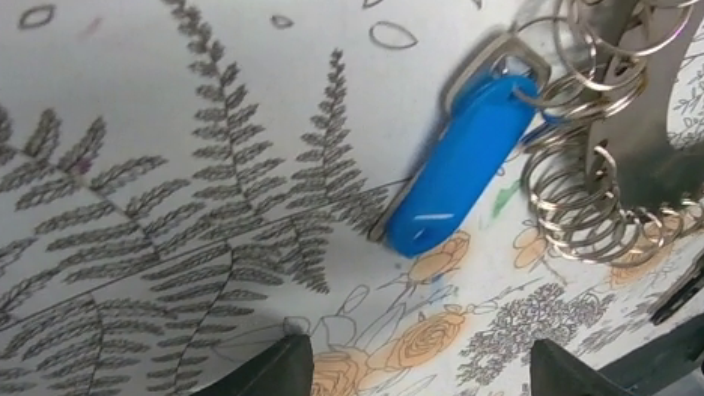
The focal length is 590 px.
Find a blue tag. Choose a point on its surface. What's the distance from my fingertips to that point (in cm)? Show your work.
Where the fingertips would meet: at (417, 348), depth ≈ 14.9 cm
Blue tag: at (489, 116), depth ≈ 11.8 cm
Ahead = object depth - fingertip depth = 11.8 - 14.9 = -3.1 cm
Right of the fingertips ≈ 1.5 cm
Down from the fingertips ≈ -5.0 cm
Distance = √(ahead² + right² + down²) = √((-3.1)² + 1.5² + (-5.0)²) = 6.1 cm
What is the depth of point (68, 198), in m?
0.09
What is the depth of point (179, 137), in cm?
9.1
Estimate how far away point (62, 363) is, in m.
0.11
